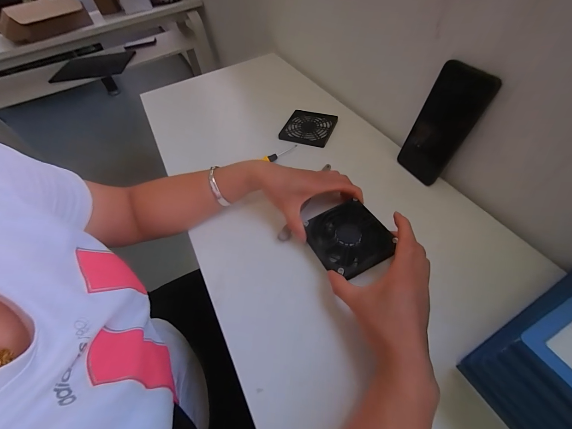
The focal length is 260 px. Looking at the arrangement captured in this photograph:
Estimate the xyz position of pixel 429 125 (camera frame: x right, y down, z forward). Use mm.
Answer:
(214, -133, 391)

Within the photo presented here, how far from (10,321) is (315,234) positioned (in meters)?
0.293

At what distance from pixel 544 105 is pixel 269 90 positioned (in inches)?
22.97

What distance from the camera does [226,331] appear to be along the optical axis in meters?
0.314

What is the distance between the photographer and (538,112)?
0.296m

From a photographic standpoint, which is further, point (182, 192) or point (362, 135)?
point (362, 135)

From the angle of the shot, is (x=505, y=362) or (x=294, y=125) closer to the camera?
(x=505, y=362)

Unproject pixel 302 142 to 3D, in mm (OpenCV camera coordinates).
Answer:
(32, -141, 512)

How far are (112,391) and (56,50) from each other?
5.281 ft

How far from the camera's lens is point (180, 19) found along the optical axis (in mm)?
1310

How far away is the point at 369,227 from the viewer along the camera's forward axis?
1.152ft

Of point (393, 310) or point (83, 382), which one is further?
point (393, 310)

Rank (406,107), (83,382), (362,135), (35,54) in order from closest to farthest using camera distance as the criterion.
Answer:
(83,382), (362,135), (406,107), (35,54)

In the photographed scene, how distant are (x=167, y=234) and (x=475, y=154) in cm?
46.2

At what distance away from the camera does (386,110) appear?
771 millimetres

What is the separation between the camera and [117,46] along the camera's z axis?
1370mm

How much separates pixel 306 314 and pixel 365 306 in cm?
8.0

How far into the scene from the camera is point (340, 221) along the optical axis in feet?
1.178

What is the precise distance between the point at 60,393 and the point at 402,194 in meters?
0.461

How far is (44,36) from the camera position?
1049 mm

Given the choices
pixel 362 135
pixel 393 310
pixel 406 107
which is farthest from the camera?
pixel 406 107

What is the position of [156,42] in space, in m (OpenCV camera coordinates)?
(-0.702, -0.935, 1.423)

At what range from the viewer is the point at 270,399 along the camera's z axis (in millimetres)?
270
